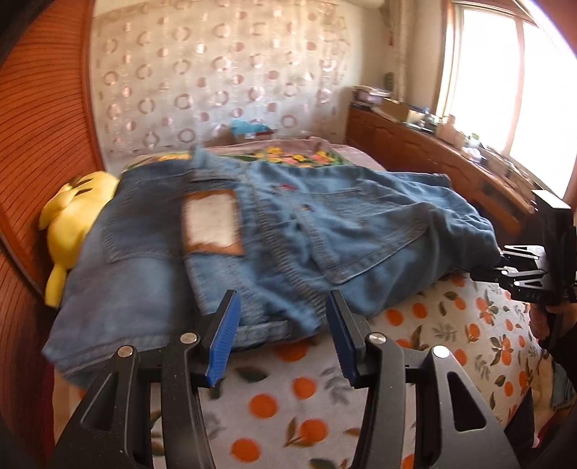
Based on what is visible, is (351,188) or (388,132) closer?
(351,188)

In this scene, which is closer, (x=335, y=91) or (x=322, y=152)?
(x=322, y=152)

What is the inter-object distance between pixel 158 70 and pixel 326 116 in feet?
5.196

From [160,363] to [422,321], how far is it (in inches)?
9.09

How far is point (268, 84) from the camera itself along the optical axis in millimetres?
1556

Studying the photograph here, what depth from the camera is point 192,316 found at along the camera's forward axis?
144 millimetres

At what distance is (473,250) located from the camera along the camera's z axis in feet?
0.652

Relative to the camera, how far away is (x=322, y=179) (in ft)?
1.051

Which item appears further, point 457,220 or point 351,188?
point 351,188

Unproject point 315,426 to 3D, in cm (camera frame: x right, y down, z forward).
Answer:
(2.4, 13.4, 12.0)

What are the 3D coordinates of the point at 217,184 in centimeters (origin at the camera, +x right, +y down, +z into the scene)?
(-6.8, -6.0, 21.5)

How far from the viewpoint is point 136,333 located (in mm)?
116

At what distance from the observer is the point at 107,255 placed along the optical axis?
0.511 ft

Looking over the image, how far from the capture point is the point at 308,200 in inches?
10.89

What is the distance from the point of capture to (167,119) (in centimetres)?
145.8

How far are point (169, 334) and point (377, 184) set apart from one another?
1.090 ft

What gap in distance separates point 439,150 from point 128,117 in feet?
7.800

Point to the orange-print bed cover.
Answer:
(432, 331)

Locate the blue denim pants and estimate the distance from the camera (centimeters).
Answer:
(288,231), 21.1 centimeters
